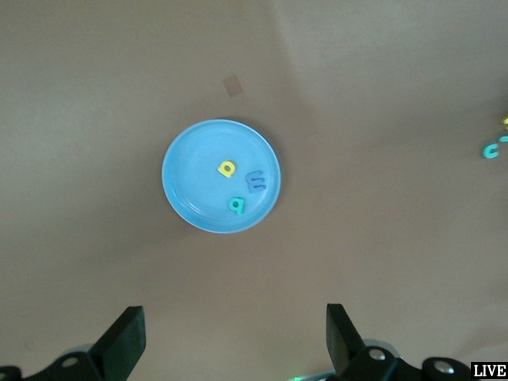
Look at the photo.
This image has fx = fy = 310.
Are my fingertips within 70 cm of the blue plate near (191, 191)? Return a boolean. true
